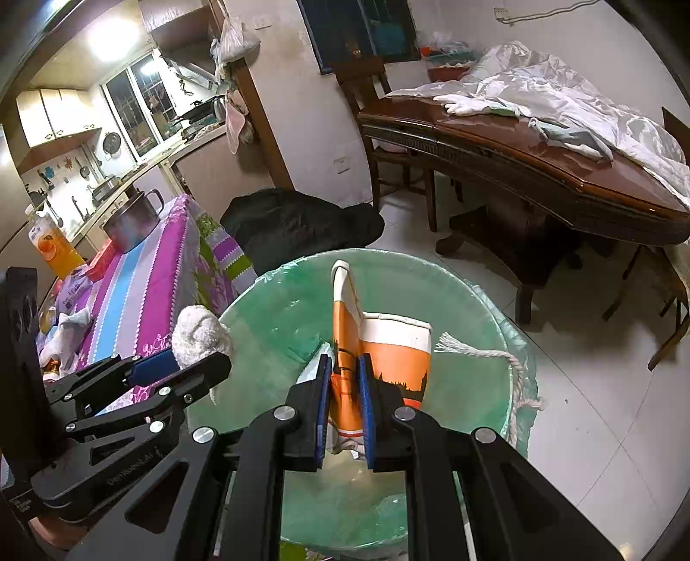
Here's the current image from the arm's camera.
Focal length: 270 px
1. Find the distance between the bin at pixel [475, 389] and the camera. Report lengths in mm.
About 162 millimetres
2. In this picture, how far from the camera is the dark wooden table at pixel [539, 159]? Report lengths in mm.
About 268 millimetres
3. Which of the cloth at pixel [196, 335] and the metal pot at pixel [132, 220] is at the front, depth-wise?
The cloth
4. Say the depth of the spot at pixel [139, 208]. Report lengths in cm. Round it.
About 44 centimetres
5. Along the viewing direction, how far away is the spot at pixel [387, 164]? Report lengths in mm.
About 1512 millimetres
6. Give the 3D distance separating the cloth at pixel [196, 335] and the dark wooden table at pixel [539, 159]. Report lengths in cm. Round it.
About 45 centimetres
